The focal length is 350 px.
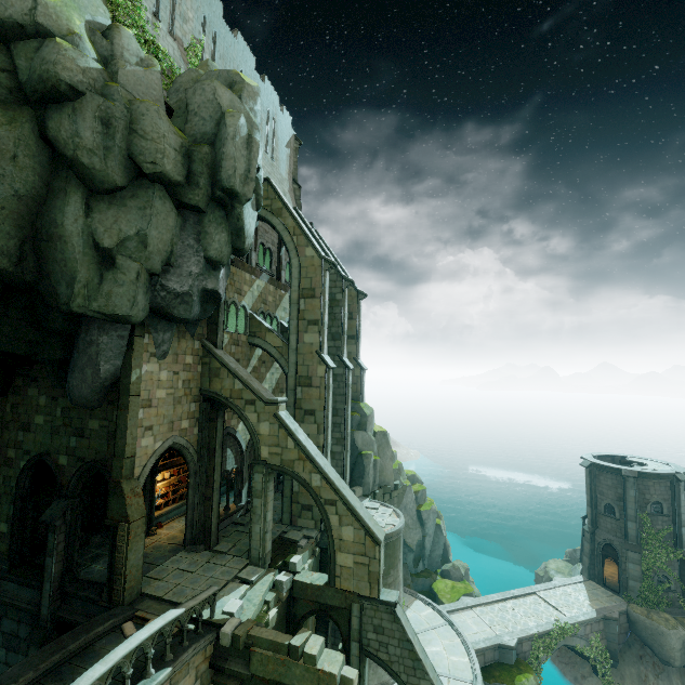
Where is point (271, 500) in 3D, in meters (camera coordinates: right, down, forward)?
(-3.42, 7.52, 16.48)

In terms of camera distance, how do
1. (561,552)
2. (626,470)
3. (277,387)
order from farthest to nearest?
(561,552)
(626,470)
(277,387)

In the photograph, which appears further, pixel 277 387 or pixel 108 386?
pixel 277 387

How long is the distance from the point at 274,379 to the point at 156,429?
10.8 metres

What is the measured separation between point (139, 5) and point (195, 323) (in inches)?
565

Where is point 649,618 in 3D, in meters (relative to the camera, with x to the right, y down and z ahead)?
(21.60, 19.43, 24.39)

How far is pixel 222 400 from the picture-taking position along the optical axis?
56.8 ft

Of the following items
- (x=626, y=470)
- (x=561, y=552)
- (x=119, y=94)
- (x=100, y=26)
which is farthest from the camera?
(x=561, y=552)

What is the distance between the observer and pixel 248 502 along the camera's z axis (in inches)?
856

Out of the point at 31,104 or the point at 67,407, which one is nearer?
the point at 31,104

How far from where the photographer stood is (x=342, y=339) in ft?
81.1

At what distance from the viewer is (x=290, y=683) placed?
11.0m

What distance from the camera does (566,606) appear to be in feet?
84.7

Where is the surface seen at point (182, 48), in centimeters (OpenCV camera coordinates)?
(-858, -1572, 1848)

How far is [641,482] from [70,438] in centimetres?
3793

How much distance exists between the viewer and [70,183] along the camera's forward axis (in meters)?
12.3

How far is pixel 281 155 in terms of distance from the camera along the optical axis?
2957 cm

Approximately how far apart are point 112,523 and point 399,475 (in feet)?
74.1

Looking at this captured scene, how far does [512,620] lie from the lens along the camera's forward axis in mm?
24350

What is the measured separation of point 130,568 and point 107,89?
58.1 feet

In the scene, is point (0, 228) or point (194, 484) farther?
point (194, 484)

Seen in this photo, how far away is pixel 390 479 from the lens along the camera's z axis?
2825 centimetres

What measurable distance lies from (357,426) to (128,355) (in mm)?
17506
